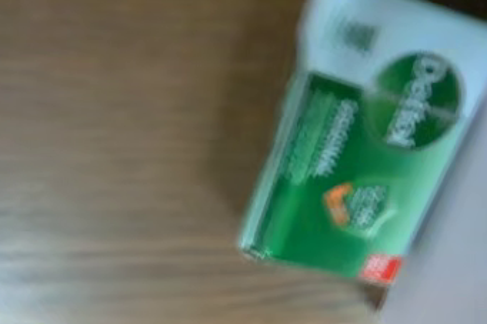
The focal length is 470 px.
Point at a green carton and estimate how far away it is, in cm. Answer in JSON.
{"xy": [397, 57], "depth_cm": 12.6}
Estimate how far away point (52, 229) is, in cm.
17.4
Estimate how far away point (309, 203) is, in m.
0.142
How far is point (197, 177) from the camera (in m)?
0.167
